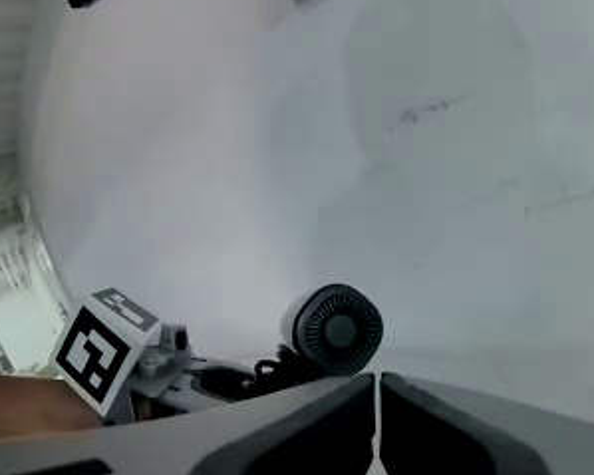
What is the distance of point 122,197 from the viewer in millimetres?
814

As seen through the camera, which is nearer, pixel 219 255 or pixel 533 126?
pixel 533 126

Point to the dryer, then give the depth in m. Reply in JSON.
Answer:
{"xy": [336, 326], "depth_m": 0.216}

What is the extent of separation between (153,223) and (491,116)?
2.380 feet

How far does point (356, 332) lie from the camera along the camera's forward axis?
0.22 m

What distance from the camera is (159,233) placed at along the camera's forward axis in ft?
2.36

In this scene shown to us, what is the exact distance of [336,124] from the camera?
348 millimetres

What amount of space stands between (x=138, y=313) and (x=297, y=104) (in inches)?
11.70

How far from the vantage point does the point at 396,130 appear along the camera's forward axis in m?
0.30

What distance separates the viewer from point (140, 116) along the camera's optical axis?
65.0 centimetres

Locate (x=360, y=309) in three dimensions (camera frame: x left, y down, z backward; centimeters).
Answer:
(-4.6, 5.4, -21.8)

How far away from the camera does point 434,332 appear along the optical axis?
1.102ft

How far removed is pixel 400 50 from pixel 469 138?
12.2 centimetres

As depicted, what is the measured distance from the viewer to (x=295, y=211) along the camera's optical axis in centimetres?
42.5

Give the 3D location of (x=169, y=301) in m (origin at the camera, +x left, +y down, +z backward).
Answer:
(0.329, 0.161, -0.775)

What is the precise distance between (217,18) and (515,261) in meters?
0.55

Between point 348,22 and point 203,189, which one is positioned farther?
point 203,189

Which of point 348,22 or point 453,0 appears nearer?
point 453,0
